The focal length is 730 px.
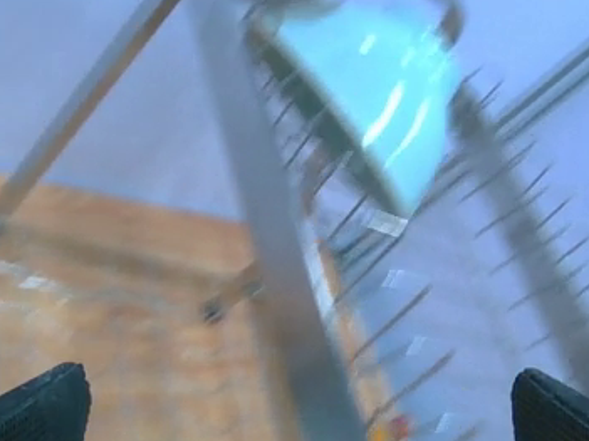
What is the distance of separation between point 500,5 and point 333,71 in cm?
48.8

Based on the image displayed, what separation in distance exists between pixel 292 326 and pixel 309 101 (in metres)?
0.099

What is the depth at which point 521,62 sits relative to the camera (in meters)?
0.819

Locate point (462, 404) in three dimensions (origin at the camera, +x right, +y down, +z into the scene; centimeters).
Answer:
(20.6, 22.6, 86.9)

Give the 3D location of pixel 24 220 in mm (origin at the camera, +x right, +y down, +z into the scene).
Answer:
(-254, 1, 684)

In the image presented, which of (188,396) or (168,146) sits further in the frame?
(168,146)

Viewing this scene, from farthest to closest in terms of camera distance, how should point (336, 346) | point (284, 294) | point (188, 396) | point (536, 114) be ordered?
point (536, 114) > point (188, 396) > point (284, 294) > point (336, 346)

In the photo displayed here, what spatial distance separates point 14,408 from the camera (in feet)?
0.371

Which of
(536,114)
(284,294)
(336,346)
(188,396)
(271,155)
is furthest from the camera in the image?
(536,114)

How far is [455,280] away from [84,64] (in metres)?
0.517

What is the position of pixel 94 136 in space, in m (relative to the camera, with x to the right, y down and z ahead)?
(-0.191, -0.079, 0.706)

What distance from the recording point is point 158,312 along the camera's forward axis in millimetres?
724

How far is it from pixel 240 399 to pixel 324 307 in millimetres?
479

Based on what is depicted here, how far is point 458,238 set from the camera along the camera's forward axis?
91.6 cm

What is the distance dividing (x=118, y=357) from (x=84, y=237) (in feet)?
0.440

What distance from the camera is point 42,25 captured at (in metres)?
0.586

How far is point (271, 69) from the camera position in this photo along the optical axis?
337 millimetres

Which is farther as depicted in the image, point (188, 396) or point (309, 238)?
point (188, 396)

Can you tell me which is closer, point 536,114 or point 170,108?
point 170,108

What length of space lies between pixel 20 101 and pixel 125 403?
0.279 metres

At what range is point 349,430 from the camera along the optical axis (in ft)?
0.812

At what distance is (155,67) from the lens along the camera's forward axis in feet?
2.167

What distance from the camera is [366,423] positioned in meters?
0.253
